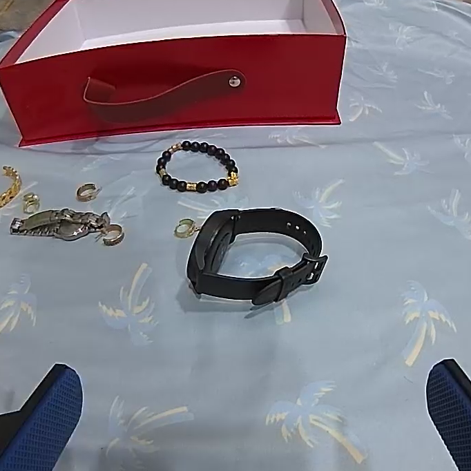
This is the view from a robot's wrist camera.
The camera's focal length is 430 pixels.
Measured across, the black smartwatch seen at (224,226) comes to eighty-three millimetres.
